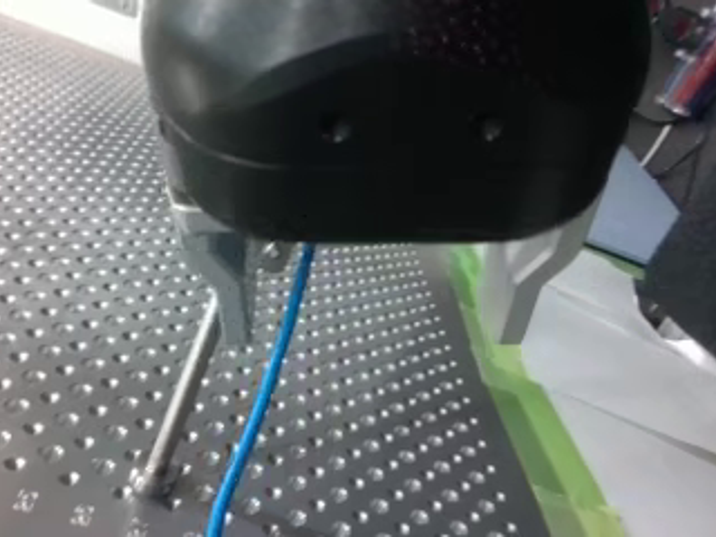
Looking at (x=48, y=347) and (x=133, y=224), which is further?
(x=133, y=224)

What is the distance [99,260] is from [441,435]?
218mm

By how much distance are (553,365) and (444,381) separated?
137 mm

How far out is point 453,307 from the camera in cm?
54.2

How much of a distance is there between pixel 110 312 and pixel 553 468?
0.261 m

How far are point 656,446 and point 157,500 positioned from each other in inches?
14.42

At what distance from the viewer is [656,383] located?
601 millimetres

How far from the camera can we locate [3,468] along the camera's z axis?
23.8 cm

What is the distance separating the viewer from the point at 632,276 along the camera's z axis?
3.022ft

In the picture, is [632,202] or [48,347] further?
[632,202]

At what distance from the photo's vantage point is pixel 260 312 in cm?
41.0

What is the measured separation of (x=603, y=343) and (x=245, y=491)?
17.80 inches

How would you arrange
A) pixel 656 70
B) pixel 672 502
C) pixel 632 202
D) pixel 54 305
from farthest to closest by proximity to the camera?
pixel 656 70
pixel 632 202
pixel 672 502
pixel 54 305

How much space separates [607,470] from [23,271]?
0.353 meters

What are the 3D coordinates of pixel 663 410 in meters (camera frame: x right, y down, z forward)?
(0.240, 0.112, 0.546)

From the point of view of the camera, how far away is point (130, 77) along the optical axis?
74.7 centimetres

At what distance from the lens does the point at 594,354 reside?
0.598 m

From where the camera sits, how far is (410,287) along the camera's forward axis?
1.788 ft

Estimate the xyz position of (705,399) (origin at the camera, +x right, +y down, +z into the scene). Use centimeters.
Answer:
(30.9, 11.7, 62.0)

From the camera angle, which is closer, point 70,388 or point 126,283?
point 70,388

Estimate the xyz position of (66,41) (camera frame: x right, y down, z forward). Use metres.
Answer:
(-0.333, -0.259, 0.770)

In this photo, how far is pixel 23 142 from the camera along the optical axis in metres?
0.487

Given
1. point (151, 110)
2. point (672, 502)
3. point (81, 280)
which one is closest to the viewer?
point (81, 280)
